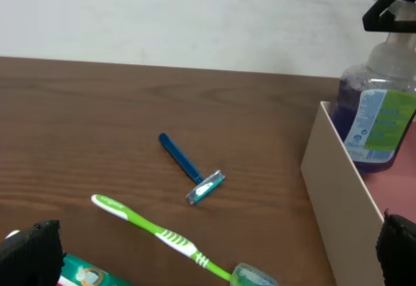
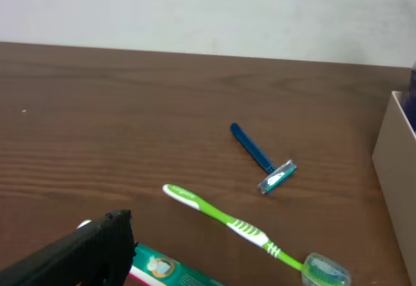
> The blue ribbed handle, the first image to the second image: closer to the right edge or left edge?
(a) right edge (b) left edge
a
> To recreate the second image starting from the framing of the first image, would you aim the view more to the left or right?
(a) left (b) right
a
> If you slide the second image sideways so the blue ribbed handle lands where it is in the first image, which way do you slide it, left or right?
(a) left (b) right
a
